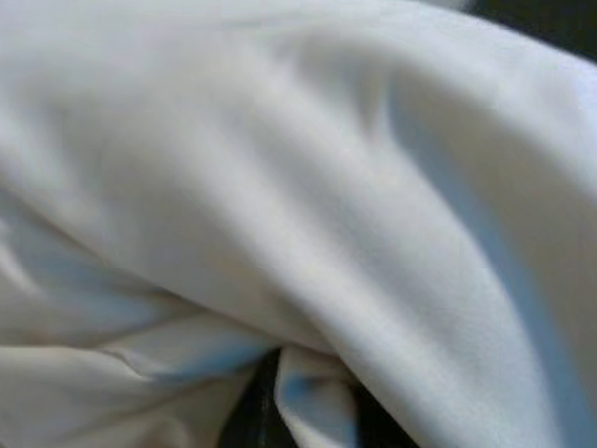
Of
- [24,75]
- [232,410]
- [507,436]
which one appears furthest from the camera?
[24,75]

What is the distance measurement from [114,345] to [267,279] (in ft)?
0.13

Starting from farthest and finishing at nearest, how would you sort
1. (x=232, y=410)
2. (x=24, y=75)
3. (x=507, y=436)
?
(x=24, y=75) > (x=232, y=410) > (x=507, y=436)

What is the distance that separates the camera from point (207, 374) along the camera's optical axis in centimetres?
8.4

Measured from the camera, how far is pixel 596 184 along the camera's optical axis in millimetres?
65

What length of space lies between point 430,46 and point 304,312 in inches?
1.70

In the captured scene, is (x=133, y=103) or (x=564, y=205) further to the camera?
(x=133, y=103)

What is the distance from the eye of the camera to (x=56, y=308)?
9.3 centimetres

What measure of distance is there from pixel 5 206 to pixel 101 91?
0.03 meters

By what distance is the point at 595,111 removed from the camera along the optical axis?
0.07 metres

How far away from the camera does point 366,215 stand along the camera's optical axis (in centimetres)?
6.9

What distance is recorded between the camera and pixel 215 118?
81 mm

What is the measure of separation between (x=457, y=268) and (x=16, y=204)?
0.08 meters

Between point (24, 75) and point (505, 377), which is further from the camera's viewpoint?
point (24, 75)

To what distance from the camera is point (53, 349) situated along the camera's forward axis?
95 mm

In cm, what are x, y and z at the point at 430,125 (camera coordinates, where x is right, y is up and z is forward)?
(1.8, 1.4, 7.3)

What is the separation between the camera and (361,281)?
67 millimetres

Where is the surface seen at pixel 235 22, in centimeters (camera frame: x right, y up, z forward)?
(-1.2, 3.8, 9.7)

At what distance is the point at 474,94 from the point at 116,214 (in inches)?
2.32

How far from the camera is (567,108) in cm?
7.1

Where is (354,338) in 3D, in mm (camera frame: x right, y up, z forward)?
(7, -15, 64)
